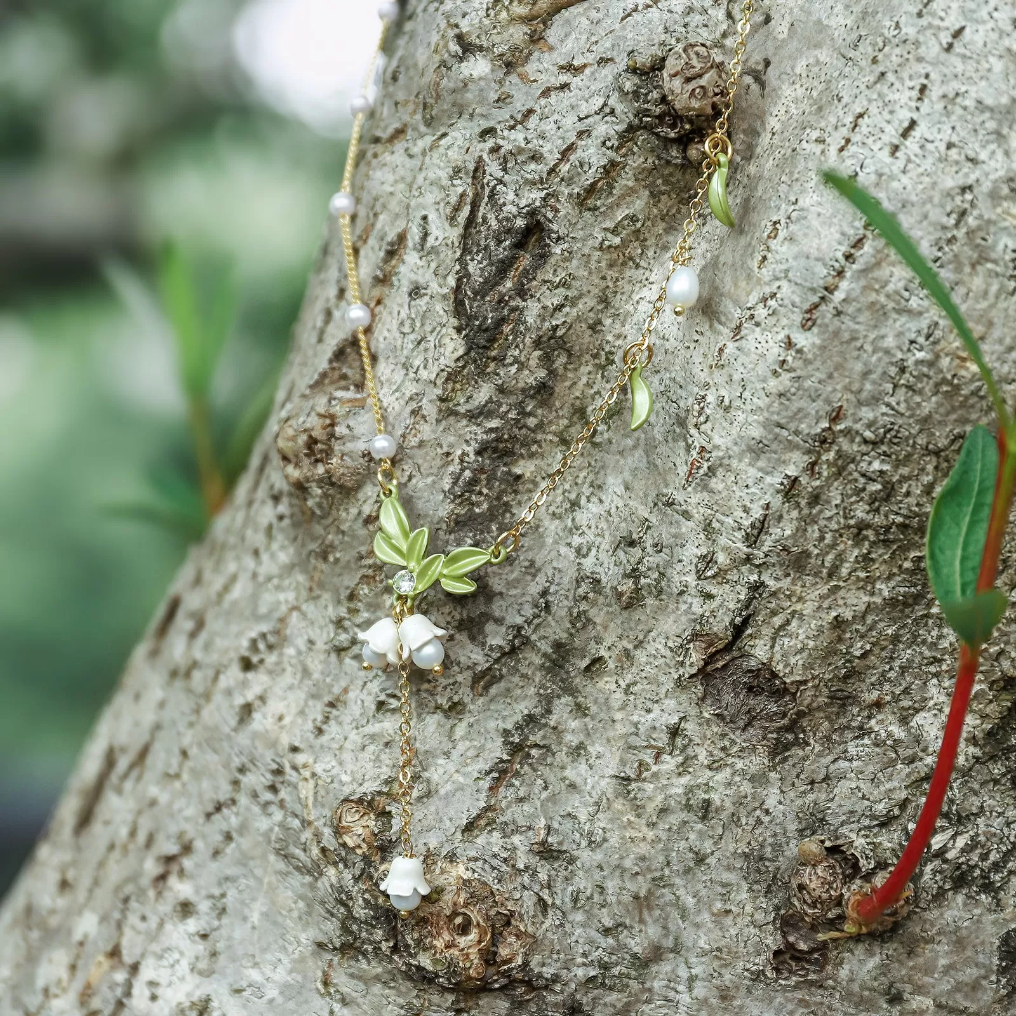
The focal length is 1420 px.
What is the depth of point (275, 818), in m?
0.289
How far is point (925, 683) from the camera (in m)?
0.263
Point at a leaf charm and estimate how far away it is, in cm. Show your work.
Location: (721, 191)
Edges: (719, 152), (726, 226)
Size in pixels = sqrt((726 - 719)**2 + (226 - 152)**2) = 74 px
Physical size ~ 1.4 cm
Distance from the camera = focal length * physical size / size in pixels = 1420 * 1.4 / 74 = 26.9 cm
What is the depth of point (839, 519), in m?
0.259
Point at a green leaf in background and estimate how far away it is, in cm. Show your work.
Location: (922, 274)
Edges: (830, 170), (1009, 424)
Size in pixels = sqrt((1009 - 830)**2 + (424 - 170)**2) = 311 px
Physical size ~ 4.8 cm
Distance from the camera = focal length * physical size / size in pixels = 1420 * 4.8 / 311 = 21.9 cm
